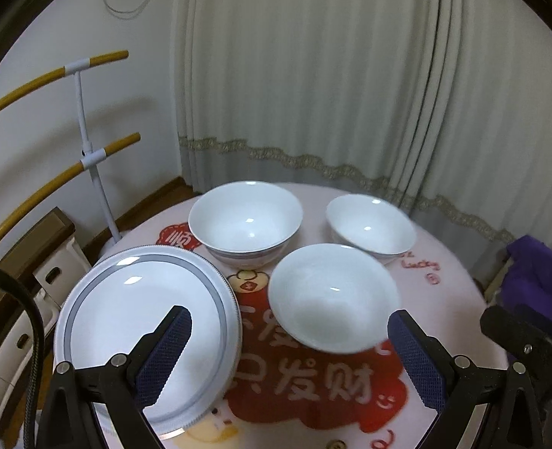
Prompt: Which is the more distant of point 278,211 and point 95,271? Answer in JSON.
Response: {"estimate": "point 278,211"}

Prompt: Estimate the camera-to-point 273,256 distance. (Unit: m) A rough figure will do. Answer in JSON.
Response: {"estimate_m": 0.31}

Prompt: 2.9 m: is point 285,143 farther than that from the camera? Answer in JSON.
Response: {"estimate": false}

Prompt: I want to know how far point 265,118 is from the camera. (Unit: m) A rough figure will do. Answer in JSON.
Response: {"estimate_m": 1.24}

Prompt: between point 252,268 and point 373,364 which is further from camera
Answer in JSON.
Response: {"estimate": "point 252,268"}

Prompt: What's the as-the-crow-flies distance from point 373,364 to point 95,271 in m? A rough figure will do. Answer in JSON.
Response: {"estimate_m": 0.36}

